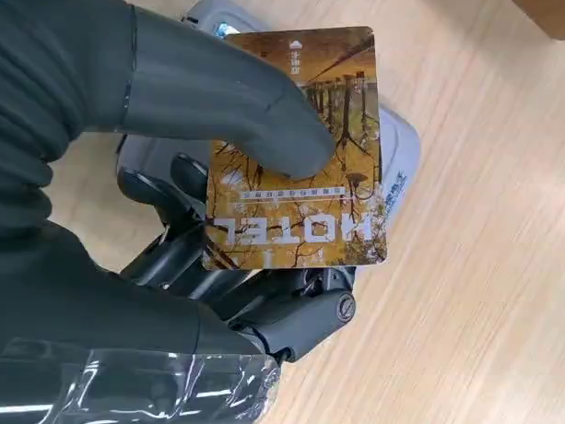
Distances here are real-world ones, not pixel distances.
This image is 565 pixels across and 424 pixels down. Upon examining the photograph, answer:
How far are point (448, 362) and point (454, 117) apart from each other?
171 mm

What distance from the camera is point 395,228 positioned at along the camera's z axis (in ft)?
0.769

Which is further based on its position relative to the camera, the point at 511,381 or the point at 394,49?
the point at 511,381

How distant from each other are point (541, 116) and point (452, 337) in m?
0.164

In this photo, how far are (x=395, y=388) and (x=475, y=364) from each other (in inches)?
2.79

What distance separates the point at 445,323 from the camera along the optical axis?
264mm

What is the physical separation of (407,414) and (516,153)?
19.5 centimetres

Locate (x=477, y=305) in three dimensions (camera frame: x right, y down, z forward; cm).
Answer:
(14.0, 6.7, 27.0)

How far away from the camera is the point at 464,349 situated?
0.904 ft

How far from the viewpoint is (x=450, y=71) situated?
22.3cm

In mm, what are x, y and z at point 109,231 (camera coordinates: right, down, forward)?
(-84, 10, 205)

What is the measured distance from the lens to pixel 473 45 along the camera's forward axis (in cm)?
22.4

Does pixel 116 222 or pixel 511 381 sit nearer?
pixel 116 222

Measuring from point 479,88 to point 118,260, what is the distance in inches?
8.92

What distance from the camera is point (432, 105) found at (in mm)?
226

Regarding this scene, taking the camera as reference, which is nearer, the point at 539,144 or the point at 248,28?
the point at 248,28

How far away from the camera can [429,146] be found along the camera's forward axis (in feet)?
0.756

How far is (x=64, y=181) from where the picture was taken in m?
0.194

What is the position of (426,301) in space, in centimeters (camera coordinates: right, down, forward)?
(9.5, 5.9, 25.4)

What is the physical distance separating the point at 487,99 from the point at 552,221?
0.115 metres

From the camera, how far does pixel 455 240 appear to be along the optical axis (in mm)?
252
